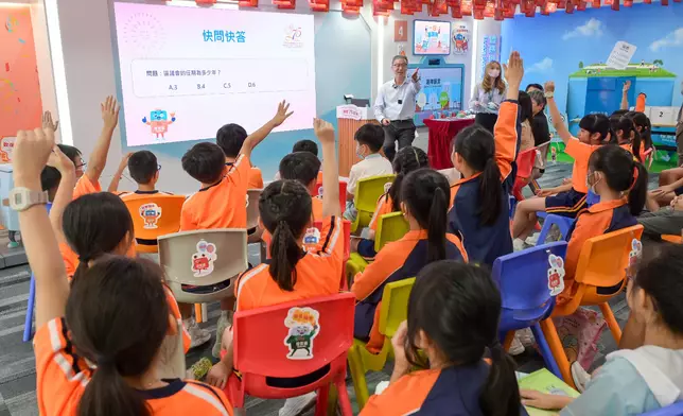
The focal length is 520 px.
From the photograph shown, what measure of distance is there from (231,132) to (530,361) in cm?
229

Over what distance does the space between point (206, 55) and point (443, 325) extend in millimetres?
5705

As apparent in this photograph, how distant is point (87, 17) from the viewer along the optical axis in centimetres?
522

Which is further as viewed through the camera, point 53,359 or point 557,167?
point 557,167

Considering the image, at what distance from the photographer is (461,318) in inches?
42.1

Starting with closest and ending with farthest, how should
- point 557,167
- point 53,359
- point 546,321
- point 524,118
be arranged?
1. point 53,359
2. point 546,321
3. point 524,118
4. point 557,167

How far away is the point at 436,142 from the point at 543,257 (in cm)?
512

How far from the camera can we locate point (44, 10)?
16.5ft

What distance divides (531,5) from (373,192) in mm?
6207

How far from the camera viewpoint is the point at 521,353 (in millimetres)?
2736

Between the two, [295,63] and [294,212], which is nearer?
[294,212]

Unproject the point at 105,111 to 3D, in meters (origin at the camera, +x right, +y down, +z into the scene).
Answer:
(-1.13, -0.46, 2.50)

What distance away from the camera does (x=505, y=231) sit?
2475 mm

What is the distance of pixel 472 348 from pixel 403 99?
5328 millimetres

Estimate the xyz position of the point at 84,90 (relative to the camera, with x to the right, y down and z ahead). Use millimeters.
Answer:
(-2638, -1202, 5348)

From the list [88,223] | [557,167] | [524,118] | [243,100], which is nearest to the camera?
[88,223]

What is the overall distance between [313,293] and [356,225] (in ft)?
5.89

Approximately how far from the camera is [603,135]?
384cm

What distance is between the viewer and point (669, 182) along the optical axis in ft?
14.8

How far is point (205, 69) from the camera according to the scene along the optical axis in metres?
6.14

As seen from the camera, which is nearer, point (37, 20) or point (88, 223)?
point (88, 223)

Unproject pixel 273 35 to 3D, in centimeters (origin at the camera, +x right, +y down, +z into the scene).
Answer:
(-87, -218, 661)

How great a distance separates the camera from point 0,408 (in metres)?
2.34
